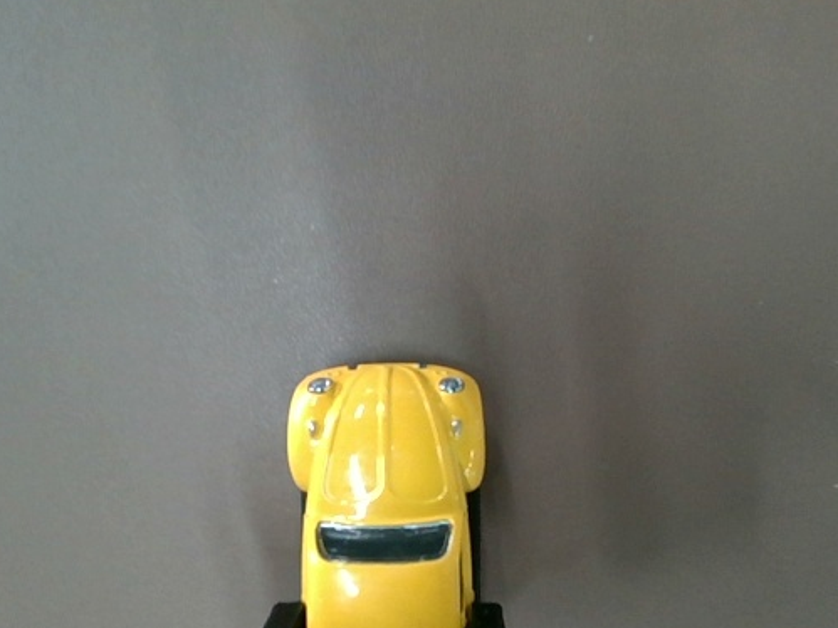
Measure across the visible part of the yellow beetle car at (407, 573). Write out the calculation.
True span: about 3.8 cm
Endpoints: (303, 573), (472, 573)
Span in pixels = 472 - 303 = 169 px
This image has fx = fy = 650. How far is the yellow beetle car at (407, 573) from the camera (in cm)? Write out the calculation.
Depth = focal length * true span / span in pixels = 650 * 3.8 / 169 = 14.6 cm
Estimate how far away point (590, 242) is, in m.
0.17
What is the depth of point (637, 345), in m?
0.17
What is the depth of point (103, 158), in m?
0.17
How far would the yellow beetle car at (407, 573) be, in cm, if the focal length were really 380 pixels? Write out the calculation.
Depth = focal length * true span / span in pixels = 380 * 3.8 / 169 = 8.5 cm
